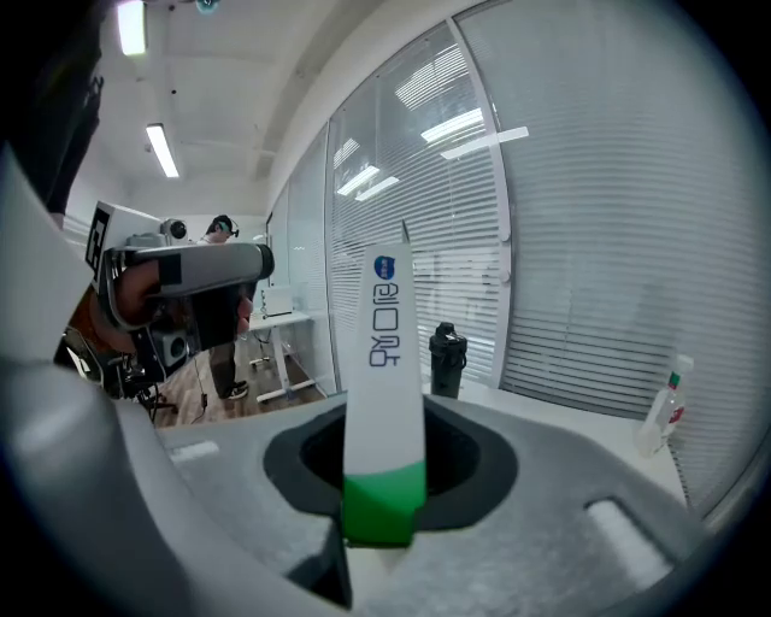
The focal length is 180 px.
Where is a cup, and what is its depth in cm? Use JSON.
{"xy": [448, 358], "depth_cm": 37.6}
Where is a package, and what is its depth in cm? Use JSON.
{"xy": [383, 360], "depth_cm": 8.7}
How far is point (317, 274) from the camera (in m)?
1.391
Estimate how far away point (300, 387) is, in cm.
175.7
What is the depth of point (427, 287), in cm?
65.6
